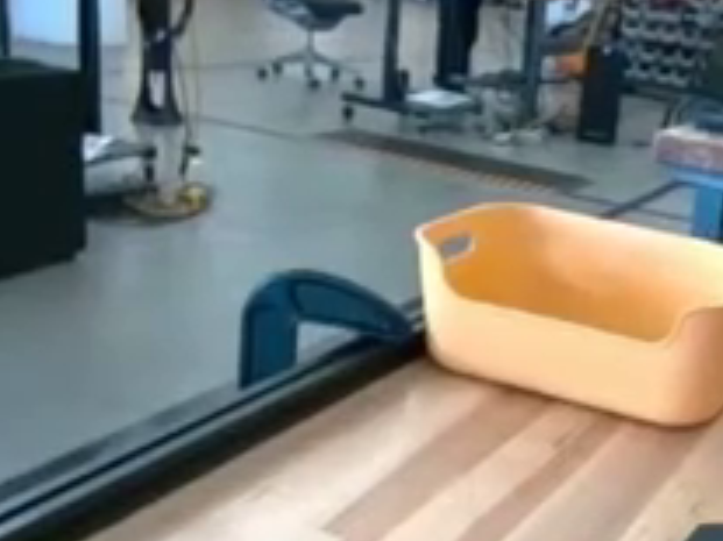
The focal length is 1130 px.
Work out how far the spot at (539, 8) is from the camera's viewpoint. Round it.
484 centimetres
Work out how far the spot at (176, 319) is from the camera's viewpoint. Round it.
335 centimetres
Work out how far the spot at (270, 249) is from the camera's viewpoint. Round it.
402 centimetres
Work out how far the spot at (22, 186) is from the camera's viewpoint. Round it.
366 centimetres
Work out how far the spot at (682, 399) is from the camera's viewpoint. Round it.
60 centimetres
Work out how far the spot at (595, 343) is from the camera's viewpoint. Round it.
62 centimetres
